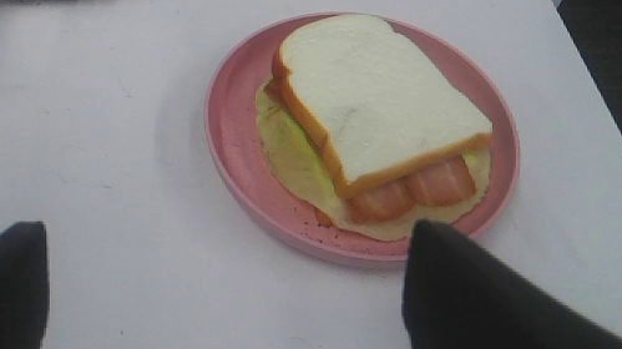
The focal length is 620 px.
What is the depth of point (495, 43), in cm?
51.4
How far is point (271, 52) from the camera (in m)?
0.47
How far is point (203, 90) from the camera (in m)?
0.47
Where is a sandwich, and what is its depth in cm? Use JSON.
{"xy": [369, 135], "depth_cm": 38.4}
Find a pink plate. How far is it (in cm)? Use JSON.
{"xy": [283, 215], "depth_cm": 39.6}
